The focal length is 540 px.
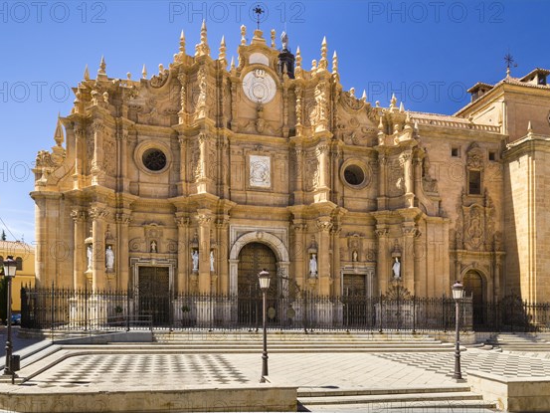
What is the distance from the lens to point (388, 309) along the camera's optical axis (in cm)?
2562

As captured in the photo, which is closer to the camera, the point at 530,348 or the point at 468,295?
the point at 530,348

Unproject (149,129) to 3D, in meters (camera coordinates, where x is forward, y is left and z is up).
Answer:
(24.75, 5.81, 3.55)

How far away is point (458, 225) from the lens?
2880 cm

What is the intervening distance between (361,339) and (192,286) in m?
7.93

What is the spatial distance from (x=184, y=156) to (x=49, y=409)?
1681 cm

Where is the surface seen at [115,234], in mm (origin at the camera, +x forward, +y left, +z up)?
(23439, 6993, -1223)

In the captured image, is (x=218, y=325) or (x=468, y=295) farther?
(x=468, y=295)

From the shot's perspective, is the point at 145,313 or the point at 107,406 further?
the point at 145,313

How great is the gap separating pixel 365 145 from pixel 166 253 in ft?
37.2

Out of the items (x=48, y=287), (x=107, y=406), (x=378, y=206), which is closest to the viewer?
(x=107, y=406)

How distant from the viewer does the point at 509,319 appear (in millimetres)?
27726

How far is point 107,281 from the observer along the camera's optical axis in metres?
22.6

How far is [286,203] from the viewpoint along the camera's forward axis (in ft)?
85.9

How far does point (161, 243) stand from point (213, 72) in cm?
839

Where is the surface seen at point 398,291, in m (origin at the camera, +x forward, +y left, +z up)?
(24.23, -5.55, -3.81)

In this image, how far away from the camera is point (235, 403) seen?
9560mm

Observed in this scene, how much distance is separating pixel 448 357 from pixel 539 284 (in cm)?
1173

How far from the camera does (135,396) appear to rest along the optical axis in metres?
9.24

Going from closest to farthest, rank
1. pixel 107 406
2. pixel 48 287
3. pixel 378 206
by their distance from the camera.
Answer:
pixel 107 406
pixel 48 287
pixel 378 206

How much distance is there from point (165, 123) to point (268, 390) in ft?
58.4

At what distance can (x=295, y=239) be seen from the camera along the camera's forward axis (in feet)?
84.7

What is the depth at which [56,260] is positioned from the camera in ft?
75.0
